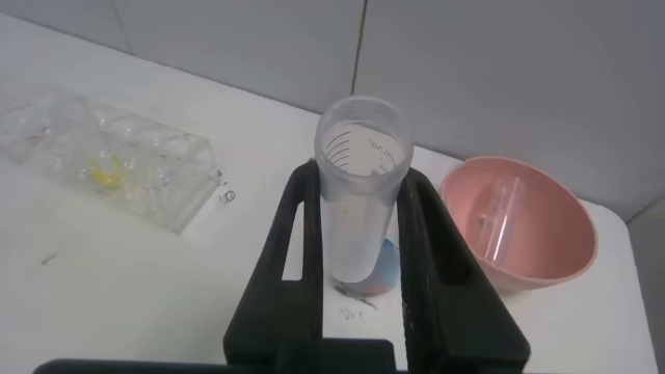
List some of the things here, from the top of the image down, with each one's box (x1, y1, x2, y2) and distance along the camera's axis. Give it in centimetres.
- clear plastic tray: [0, 88, 221, 233]; 34.3 cm
- pink plastic bowl: [442, 157, 597, 290]; 35.9 cm

